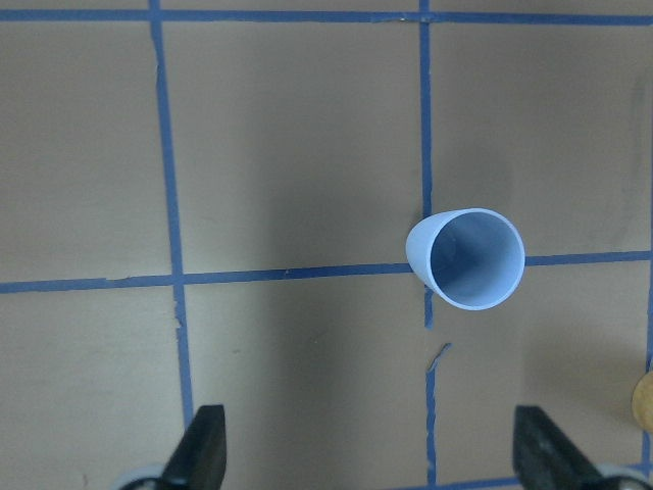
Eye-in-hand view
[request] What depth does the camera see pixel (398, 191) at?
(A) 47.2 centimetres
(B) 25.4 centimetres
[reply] (A) 47.2 centimetres
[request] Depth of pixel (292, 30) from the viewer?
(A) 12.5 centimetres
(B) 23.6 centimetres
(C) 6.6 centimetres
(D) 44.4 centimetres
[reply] (D) 44.4 centimetres
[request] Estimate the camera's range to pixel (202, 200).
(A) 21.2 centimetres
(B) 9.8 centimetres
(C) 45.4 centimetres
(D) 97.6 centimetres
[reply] (C) 45.4 centimetres
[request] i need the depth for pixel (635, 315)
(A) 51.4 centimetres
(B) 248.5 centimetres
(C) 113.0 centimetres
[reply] (A) 51.4 centimetres
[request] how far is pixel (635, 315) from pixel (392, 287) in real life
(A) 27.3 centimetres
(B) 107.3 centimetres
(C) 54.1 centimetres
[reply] (A) 27.3 centimetres
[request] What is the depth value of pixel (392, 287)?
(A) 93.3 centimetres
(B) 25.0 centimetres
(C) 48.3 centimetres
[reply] (C) 48.3 centimetres
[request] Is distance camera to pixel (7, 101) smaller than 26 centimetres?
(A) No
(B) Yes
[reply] (A) No
